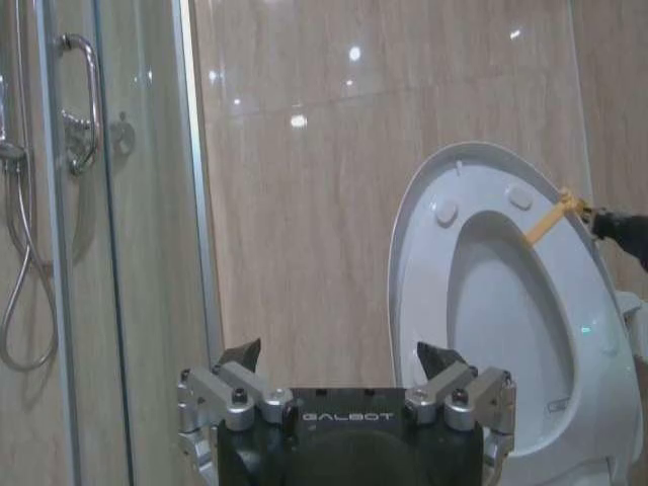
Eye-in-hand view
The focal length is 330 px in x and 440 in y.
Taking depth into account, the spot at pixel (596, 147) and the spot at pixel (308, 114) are 78.8 centimetres apart.
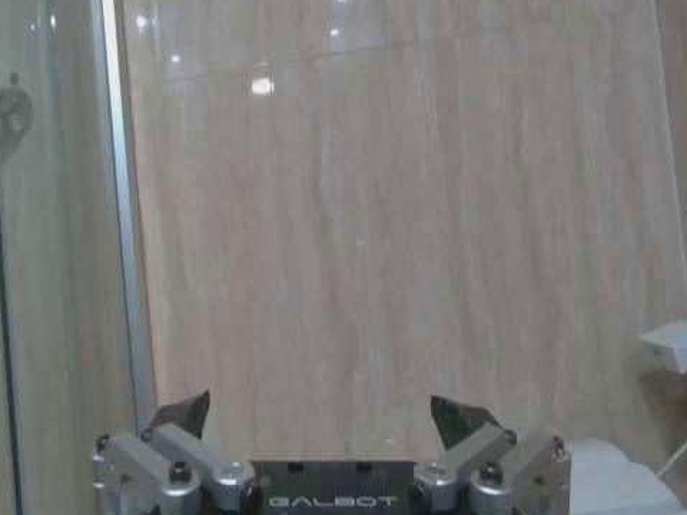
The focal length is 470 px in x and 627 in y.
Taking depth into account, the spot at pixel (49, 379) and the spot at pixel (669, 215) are 106.7 centimetres apart.
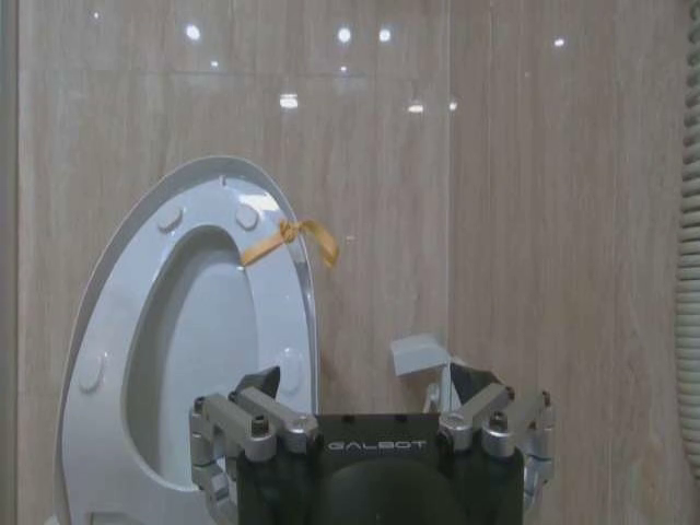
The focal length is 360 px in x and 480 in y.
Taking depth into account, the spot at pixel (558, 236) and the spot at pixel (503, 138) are 19.8 centimetres apart.
